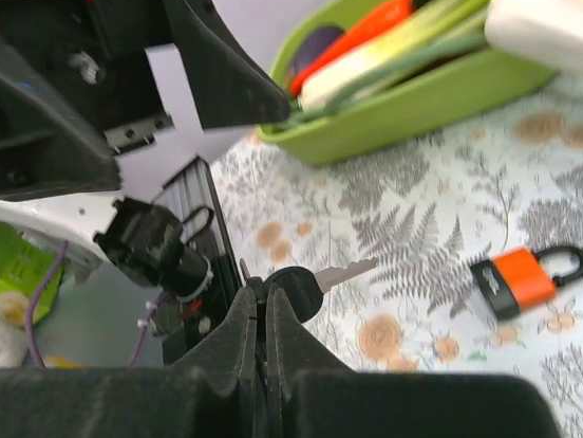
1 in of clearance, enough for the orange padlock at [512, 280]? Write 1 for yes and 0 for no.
0
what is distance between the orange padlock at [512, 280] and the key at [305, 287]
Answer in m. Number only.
0.204
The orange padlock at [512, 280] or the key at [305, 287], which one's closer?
key
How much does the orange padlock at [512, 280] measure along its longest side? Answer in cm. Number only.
7.5
